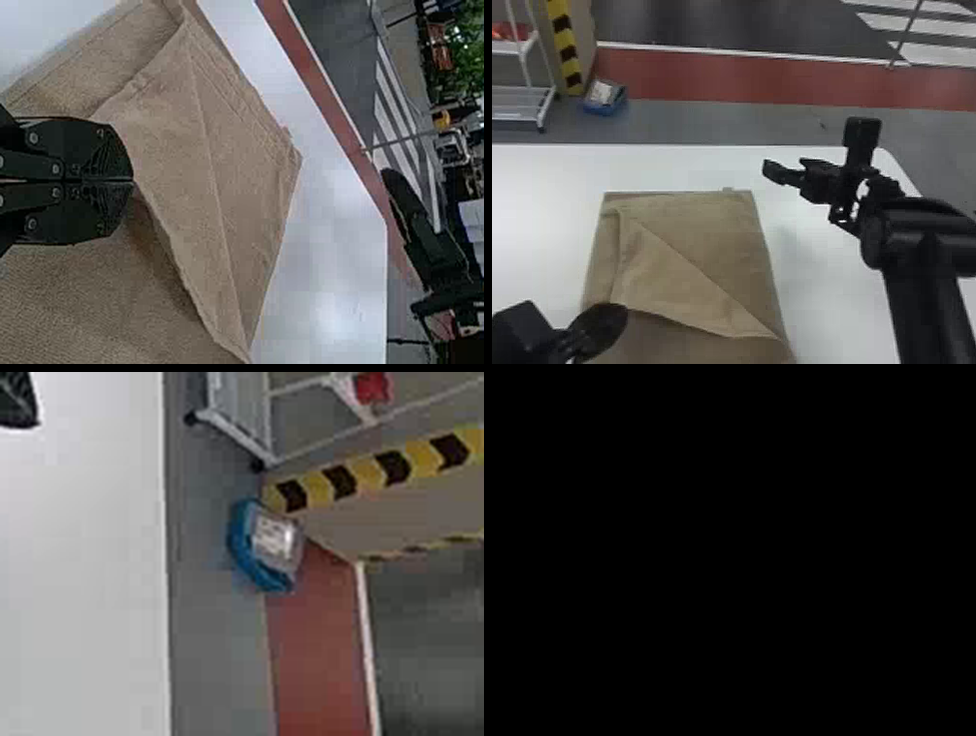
(1) Please determine whether point column 142, row 650 is closer to the camera than point column 476, row 484.
Solution: Yes.
(2) Compute the norm of the vector from point column 142, row 650 to point column 151, row 484.
Solution: Roughly 0.12 m.
(3) From where this photo was taken, how far away is point column 155, row 533?
Solution: I'd estimate 0.44 m.
(4) Need the farther of point column 151, row 484 and point column 235, row 508 from the camera.
Solution: Point column 235, row 508 is farther.
(5) In three-dimensional space, how far apart are point column 413, row 403 and point column 155, row 533?
Solution: About 1.74 m, straight-line.
(6) Which of point column 419, row 674 or point column 413, row 403 is the shorter distance from the camera?
Solution: Point column 413, row 403, it seems.
